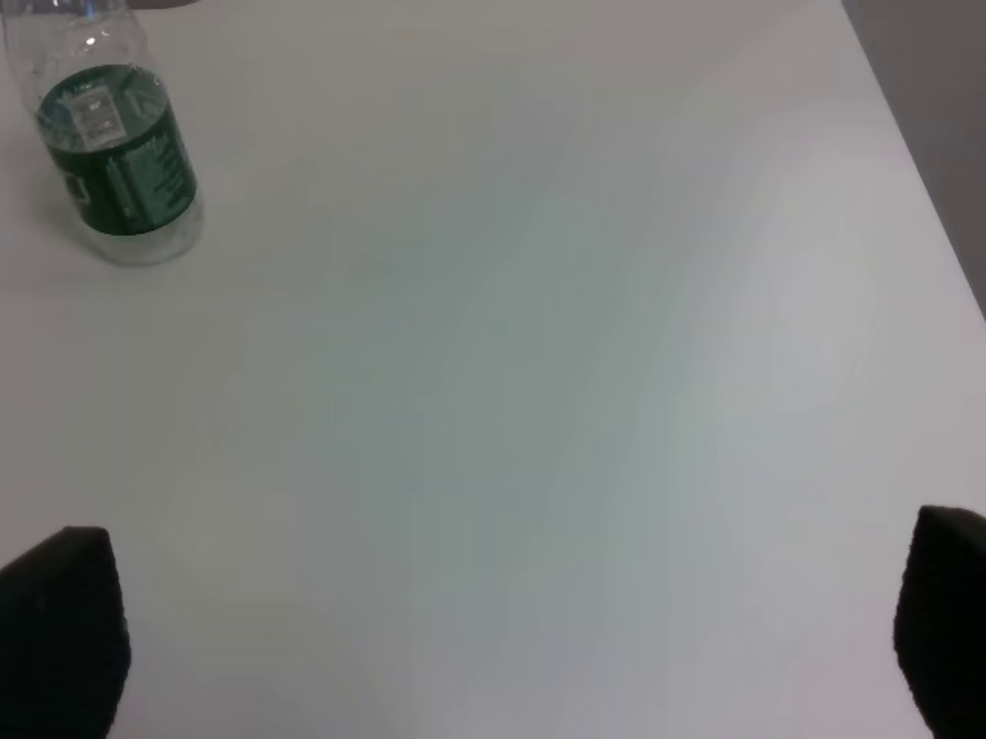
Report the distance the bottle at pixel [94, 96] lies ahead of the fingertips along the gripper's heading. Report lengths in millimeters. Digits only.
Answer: 285
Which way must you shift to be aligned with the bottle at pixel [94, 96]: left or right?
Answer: left
